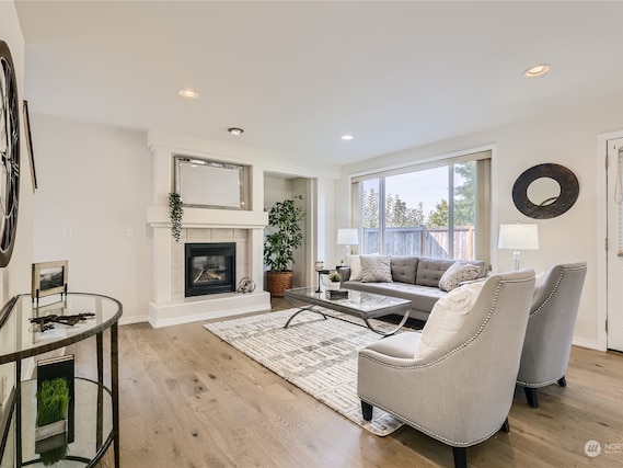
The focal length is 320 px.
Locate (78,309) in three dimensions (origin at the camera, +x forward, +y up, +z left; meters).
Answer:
(1.52, -0.36, 1.10)

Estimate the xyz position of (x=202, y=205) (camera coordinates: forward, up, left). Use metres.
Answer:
(4.57, 0.41, 1.56)

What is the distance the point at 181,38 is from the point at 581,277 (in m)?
3.13

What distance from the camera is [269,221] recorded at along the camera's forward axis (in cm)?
614

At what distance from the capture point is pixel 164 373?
2.64 metres

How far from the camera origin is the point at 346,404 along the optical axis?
2.12m

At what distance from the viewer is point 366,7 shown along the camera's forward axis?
5.94 feet

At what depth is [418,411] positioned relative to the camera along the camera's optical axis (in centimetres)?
160

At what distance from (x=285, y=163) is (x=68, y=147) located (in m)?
2.87

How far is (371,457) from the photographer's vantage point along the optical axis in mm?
1641

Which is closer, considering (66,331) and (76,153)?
(66,331)

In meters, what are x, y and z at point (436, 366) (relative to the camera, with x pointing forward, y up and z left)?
(1.51, -0.63, -0.60)

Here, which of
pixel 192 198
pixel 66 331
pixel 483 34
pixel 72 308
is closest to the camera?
pixel 66 331

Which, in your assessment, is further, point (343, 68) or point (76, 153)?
point (76, 153)

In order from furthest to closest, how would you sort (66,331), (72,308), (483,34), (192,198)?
(192,198)
(483,34)
(72,308)
(66,331)

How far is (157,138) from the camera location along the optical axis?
406 cm

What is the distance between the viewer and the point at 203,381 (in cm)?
248

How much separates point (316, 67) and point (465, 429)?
8.24ft

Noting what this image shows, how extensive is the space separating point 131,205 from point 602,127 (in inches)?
209

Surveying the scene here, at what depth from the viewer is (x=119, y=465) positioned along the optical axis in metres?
1.58

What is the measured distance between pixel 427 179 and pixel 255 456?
4235mm

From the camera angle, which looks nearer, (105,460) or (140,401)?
(105,460)

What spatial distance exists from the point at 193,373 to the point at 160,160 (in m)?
2.77
